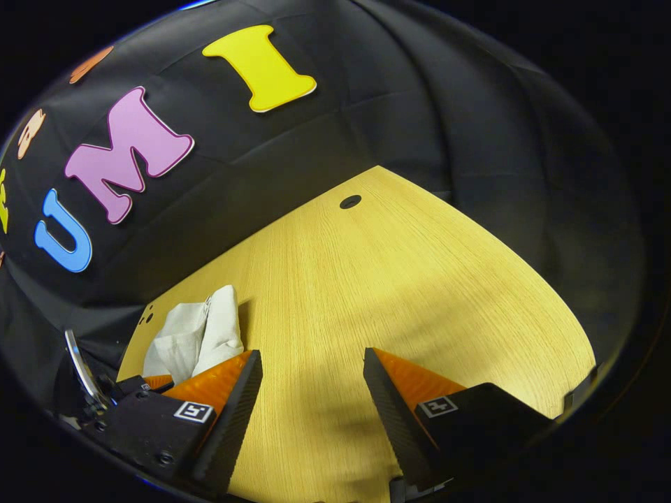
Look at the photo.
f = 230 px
Please tell me the depth of the table located at (377, 279) as seen from the camera. (Unit: centimeters) Digits only.
Answer: 33.1
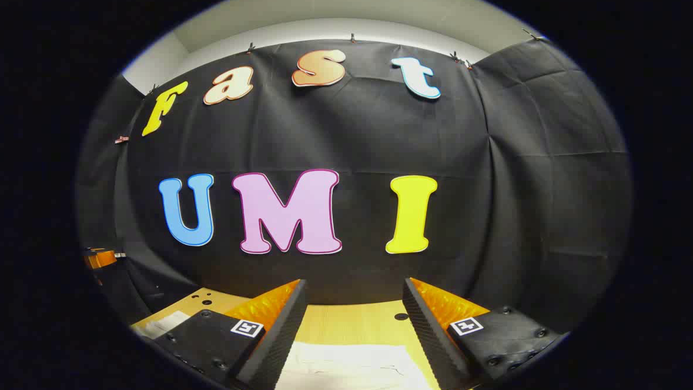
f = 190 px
Please tell me the depth of the table located at (358, 321) as seen from the camera. (Unit: centimeters) Digits only.
Answer: 58.7
